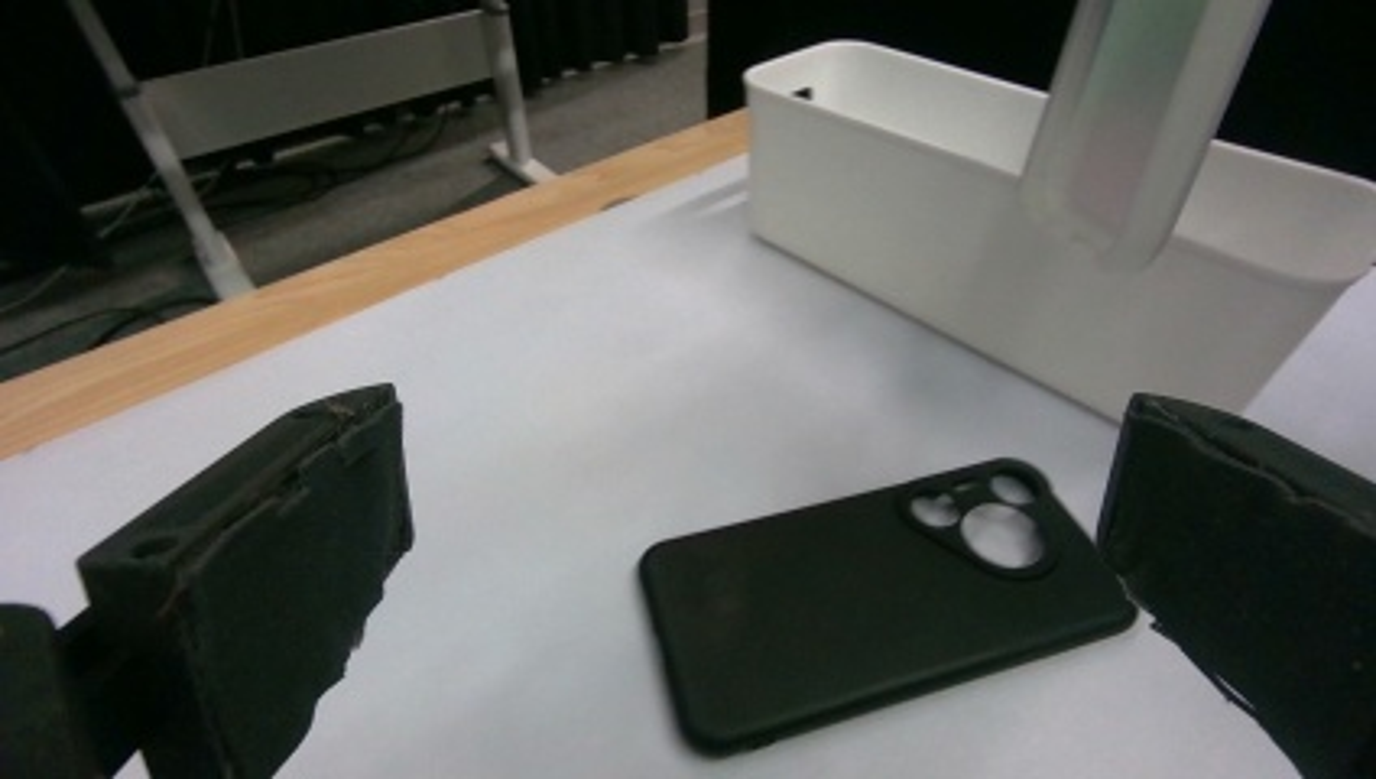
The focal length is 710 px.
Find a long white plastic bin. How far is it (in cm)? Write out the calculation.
Pixel: (890, 137)
Endpoints: (749, 164), (1316, 320)
Size in pixels = sqrt((1316 - 749)^2 + (320 - 164)^2) = 588 px
Actual size ≈ 25.7 cm
Depth = focal length * actual size / size in pixels = 710 * 25.7 / 588 = 31.0 cm
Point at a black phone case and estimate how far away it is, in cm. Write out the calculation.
Pixel: (832, 608)
Endpoints: (861, 493), (914, 694)
Size in pixels = sqrt((914 - 861)^2 + (694 - 493)^2) = 208 px
Actual size ≈ 7.5 cm
Depth = focal length * actual size / size in pixels = 710 * 7.5 / 208 = 25.6 cm
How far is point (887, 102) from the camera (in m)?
0.414
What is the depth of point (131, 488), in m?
0.291
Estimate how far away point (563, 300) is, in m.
0.386
